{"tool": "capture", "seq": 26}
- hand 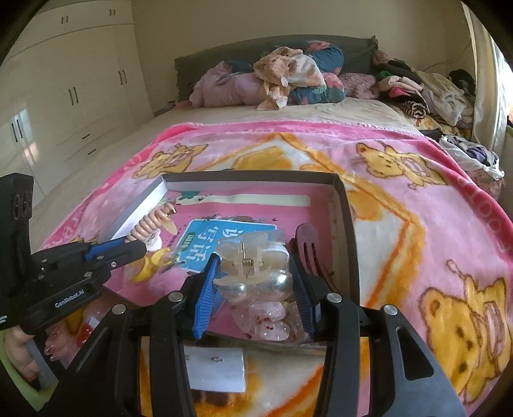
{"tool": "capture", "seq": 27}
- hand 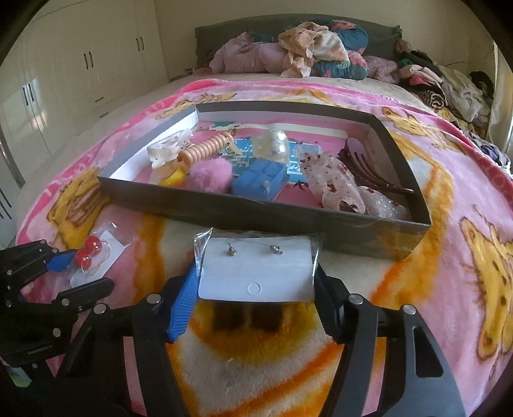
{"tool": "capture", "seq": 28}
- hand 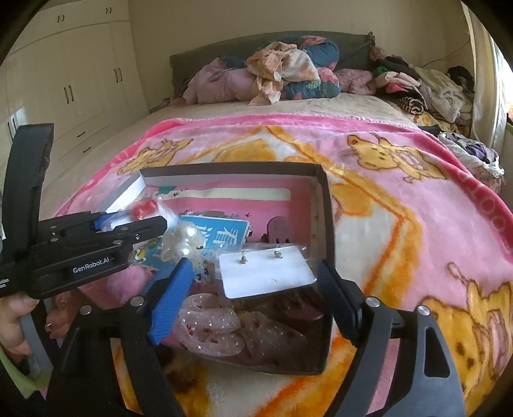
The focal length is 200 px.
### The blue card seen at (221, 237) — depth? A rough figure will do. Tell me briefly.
About 20 cm from the camera.

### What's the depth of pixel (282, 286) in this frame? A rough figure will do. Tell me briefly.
Pixel (282, 286) sits about 12 cm away.

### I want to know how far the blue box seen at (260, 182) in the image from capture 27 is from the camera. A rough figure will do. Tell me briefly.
Depth: 14 cm.

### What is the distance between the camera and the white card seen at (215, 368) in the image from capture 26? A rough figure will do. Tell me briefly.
The white card seen at (215, 368) in the image from capture 26 sits about 11 cm away.

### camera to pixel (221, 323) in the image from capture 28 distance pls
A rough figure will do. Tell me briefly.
The depth is 10 cm.

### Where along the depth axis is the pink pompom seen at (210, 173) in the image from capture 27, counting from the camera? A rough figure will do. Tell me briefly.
15 cm or so.

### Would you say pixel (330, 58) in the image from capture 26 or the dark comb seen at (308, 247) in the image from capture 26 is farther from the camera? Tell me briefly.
Pixel (330, 58) in the image from capture 26, it's more distant.

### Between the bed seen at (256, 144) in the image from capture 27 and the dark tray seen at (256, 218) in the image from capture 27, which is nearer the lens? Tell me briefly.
Pretty sure it's the dark tray.

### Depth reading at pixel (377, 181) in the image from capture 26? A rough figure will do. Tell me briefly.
30 cm.

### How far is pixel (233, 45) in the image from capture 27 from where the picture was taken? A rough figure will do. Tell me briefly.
Roughly 133 cm.

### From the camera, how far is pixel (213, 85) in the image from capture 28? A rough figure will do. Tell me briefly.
About 111 cm.

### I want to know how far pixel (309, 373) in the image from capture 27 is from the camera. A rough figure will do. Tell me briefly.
About 8 cm.

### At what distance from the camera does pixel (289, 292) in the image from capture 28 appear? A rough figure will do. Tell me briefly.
Roughly 12 cm.

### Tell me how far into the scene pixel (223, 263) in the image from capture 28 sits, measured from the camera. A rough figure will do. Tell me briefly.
Somewhere near 14 cm.

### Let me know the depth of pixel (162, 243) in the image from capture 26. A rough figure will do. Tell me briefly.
That's 25 cm.

